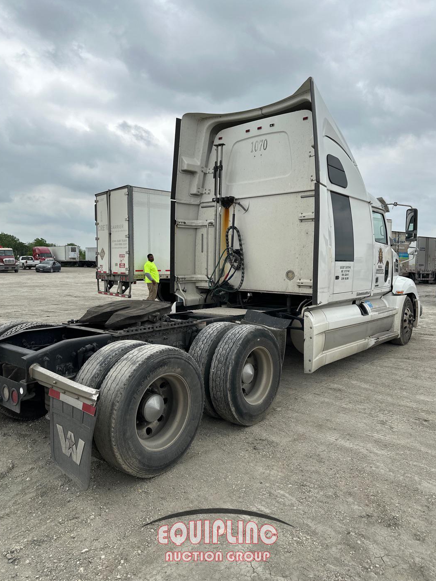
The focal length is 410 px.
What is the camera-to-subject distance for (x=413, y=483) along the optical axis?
3135 millimetres

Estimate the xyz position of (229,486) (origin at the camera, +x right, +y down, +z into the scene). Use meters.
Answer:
(0.09, 1.44, 3.05)

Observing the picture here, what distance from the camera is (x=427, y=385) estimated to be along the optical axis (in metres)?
5.62

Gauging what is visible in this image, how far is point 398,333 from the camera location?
7556mm

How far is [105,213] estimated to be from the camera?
13.3 metres

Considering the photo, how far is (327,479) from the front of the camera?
3.17 m

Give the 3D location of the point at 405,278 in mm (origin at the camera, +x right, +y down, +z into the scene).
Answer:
(3794, -236, 8368)

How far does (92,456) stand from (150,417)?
23.8 inches

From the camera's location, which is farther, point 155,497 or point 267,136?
point 267,136

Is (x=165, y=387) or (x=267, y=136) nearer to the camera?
(x=165, y=387)

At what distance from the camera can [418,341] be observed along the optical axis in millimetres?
8609

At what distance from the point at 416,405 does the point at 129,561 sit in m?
3.76

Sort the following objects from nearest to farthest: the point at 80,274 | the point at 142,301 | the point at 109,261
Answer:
the point at 142,301, the point at 109,261, the point at 80,274

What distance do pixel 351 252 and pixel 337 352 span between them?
1.46 m

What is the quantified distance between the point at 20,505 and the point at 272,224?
169 inches

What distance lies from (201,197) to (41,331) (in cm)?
331

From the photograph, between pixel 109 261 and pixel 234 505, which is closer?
pixel 234 505

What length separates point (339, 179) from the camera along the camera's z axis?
18.3ft

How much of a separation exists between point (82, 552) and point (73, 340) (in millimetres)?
1656

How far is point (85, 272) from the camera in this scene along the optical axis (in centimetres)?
4298

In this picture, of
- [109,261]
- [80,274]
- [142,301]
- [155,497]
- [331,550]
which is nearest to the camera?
[331,550]

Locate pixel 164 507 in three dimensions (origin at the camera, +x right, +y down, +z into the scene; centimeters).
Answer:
(-36, 146, 280)

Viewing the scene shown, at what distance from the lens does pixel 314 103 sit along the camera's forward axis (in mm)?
4873
